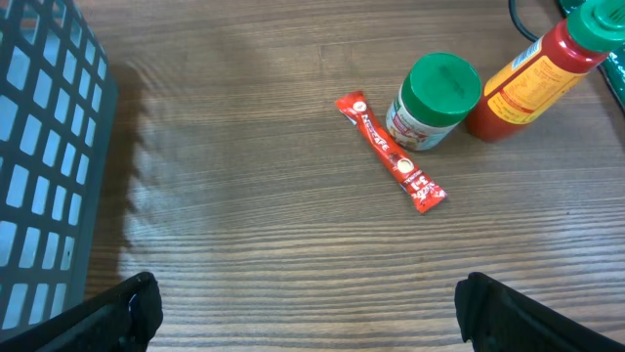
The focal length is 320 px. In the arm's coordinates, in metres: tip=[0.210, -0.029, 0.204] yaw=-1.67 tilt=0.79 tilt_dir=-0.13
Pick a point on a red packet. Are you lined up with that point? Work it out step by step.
Red packet: pixel (426, 192)
Where the gripper would land if lowered vertically: (304, 287)
Offset right in the picture ≈ 0.123 m
Offset up in the picture ≈ 0.094 m
Picture right, in the arm's axes = (cos(yaw), sin(yaw)) = (cos(-1.67), sin(-1.67)) = (-0.099, -0.995)
Picture up, in the arm's axes = (-sin(yaw), cos(yaw)) = (0.995, -0.099)
Move = offset right · picture right + offset up · picture up = 0.123 · (-0.099, -0.995) + 0.094 · (0.995, -0.099) = (0.081, -0.132) m
New position = tip + move = (0.210, -0.029) + (0.081, -0.132) = (0.291, -0.161) m
Distance to move = √(0.081² + (-0.132)²) = 0.155 m
Lined up (within 0.02 m)? 0.155 ≥ 0.02, so no
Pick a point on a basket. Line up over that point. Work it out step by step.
Basket: pixel (57, 82)
Where the gripper would land if lowered vertically: (304, 287)
Offset right in the picture ≈ -0.194 m
Offset up in the picture ≈ 0.146 m
Picture right, in the arm's axes = (cos(yaw), sin(yaw)) = (cos(-1.67), sin(-1.67)) = (-0.099, -0.995)
Picture up, in the arm's axes = (-sin(yaw), cos(yaw)) = (0.995, -0.099)
Move = offset right · picture right + offset up · picture up = -0.194 · (-0.099, -0.995) + 0.146 · (0.995, -0.099) = (0.164, 0.179) m
New position = tip + move = (0.210, -0.029) + (0.164, 0.179) = (0.374, 0.150) m
Distance to move = √(0.164² + 0.179²) = 0.243 m
Lined up to begin with (within 0.02 m)? 0.243 ≥ 0.02, so no
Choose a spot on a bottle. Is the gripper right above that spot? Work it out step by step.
Bottle: pixel (523, 89)
Where the gripper would land if lowered vertically: (304, 287)
Offset right in the picture ≈ 0.191 m
Offset up in the picture ≈ 0.168 m
Picture right, in the arm's axes = (cos(yaw), sin(yaw)) = (cos(-1.67), sin(-1.67)) = (-0.099, -0.995)
Picture up, in the arm's axes = (-sin(yaw), cos(yaw)) = (0.995, -0.099)
Move = offset right · picture right + offset up · picture up = 0.191 · (-0.099, -0.995) + 0.168 · (0.995, -0.099) = (0.148, -0.207) m
New position = tip + move = (0.210, -0.029) + (0.148, -0.207) = (0.358, -0.236) m
Distance to move = √(0.148² + (-0.207)²) = 0.254 m
Lined up (within 0.02 m)? 0.254 ≥ 0.02, so no
